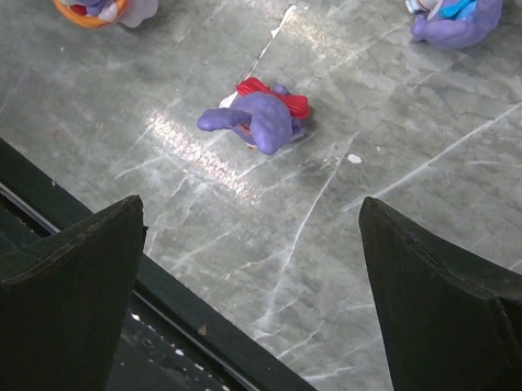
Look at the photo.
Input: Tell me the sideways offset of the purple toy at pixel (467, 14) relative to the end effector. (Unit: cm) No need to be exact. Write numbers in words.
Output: Nine centimetres to the right.
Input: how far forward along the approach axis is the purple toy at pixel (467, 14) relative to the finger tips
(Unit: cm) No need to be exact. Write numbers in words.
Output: Nine centimetres.
